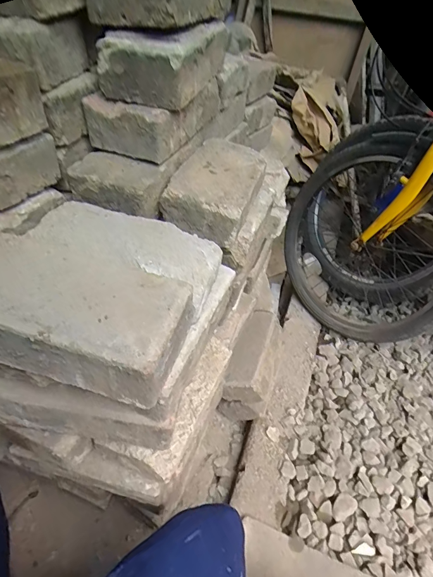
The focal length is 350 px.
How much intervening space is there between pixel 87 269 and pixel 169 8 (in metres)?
0.282

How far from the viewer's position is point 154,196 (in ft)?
1.439

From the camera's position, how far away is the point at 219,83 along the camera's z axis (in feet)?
1.780

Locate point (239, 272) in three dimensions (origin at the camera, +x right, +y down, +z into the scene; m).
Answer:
(0.035, -0.024, 0.529)

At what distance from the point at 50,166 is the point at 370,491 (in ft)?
2.501

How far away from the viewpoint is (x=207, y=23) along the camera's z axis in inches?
17.83

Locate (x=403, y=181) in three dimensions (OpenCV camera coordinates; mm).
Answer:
(390, -222, 736)

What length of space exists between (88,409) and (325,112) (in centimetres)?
128.5

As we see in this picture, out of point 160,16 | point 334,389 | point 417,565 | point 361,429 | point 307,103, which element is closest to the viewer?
point 160,16

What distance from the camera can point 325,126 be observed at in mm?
1279

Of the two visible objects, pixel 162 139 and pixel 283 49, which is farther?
pixel 283 49

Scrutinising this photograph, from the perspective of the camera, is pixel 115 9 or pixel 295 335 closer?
pixel 115 9

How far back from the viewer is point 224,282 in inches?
17.55

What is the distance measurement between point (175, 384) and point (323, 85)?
1487 millimetres

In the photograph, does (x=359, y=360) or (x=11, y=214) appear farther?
(x=359, y=360)

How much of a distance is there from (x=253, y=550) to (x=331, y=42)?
1.765 metres

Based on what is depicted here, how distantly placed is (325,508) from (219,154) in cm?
66.1

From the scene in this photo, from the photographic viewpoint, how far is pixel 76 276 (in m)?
0.319

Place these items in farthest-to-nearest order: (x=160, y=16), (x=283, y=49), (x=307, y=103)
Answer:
(x=283, y=49) > (x=307, y=103) > (x=160, y=16)

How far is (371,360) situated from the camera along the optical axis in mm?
861

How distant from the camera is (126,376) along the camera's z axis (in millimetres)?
273

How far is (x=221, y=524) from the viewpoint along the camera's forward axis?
40.0 cm

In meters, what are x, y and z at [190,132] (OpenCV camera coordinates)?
(-0.037, -0.218, 0.493)
